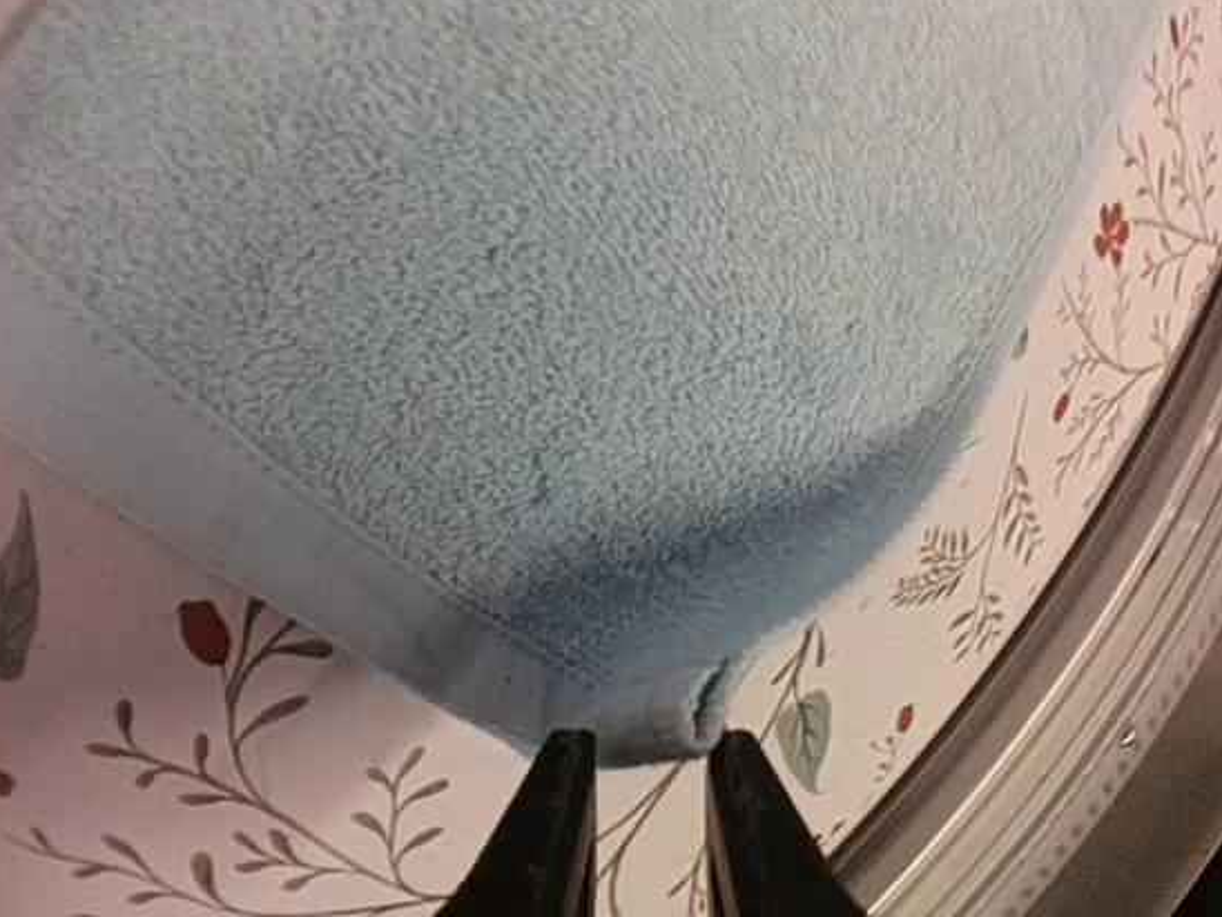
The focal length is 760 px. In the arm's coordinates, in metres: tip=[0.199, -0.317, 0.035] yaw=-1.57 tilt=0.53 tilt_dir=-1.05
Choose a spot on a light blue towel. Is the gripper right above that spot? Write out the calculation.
Light blue towel: at (522, 248)
Spot straight below the gripper: (563, 649)
Offset right in the picture ~ -0.005 m
Offset up in the picture ~ 0.066 m
Picture right, in the arm's axes = (cos(yaw), sin(yaw)) = (cos(-1.57), sin(-1.57)) = (0.001, -1.000)
Picture up, in the arm's axes = (-sin(yaw), cos(yaw)) = (1.000, 0.001)
Move = offset right * picture right + offset up * picture up = -0.005 * (0.001, -1.000) + 0.066 * (1.000, 0.001) = (0.066, 0.005) m
Goal = tip + move = (0.199, -0.317) + (0.066, 0.005) = (0.265, -0.312) m
Distance to move = sqrt(0.066**2 + 0.005**2) = 0.066 m
Lined up (within 0.02 m)? 0.066 >= 0.02, so no
